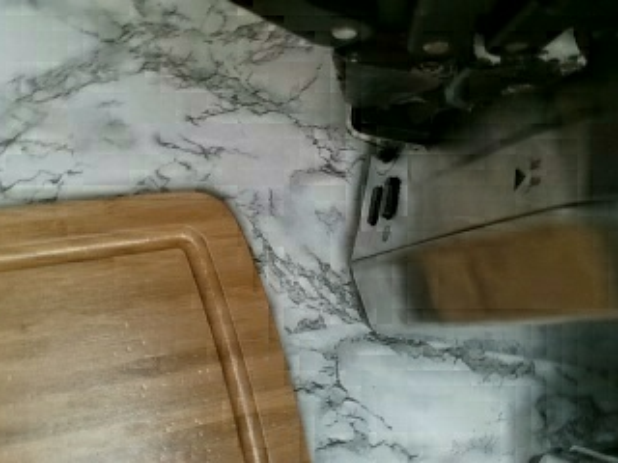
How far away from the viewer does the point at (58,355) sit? 0.226 meters.
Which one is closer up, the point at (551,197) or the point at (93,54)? The point at (551,197).
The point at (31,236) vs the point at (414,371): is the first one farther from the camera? No.
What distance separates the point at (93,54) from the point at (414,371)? 0.203 meters.
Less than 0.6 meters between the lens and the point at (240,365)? Yes.
